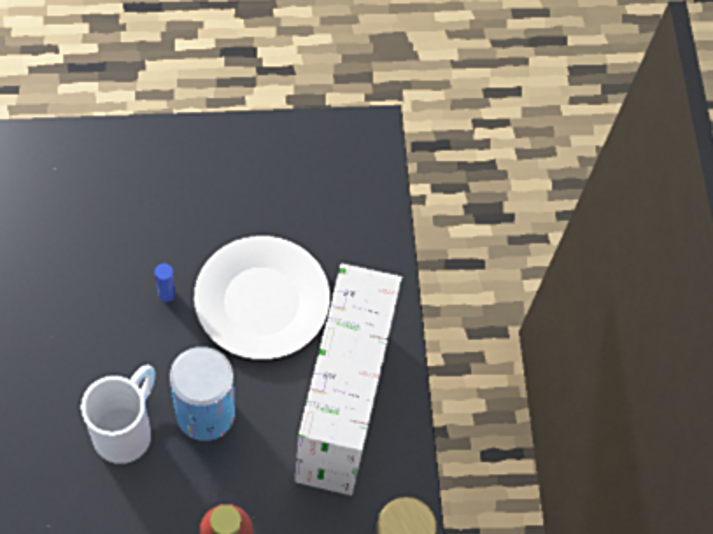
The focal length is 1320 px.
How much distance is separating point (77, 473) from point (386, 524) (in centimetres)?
36.8

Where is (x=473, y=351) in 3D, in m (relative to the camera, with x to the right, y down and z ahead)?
(0.210, 0.151, 2.380)

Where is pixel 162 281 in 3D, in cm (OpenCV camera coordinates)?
(-22.0, 1.5, 149.0)

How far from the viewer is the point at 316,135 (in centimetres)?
165.4

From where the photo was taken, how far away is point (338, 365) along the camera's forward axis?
4.427ft

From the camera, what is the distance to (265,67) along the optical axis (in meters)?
2.619

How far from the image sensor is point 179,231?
5.191 ft

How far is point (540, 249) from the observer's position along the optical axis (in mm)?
2480

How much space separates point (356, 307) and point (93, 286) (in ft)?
1.150

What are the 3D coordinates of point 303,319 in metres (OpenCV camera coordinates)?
(-0.061, 0.061, 1.532)

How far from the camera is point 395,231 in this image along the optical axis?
1601 mm

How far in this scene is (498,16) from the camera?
2707mm

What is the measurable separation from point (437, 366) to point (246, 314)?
0.878m

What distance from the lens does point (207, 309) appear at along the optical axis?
152.5 centimetres

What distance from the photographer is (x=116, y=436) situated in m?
1.369
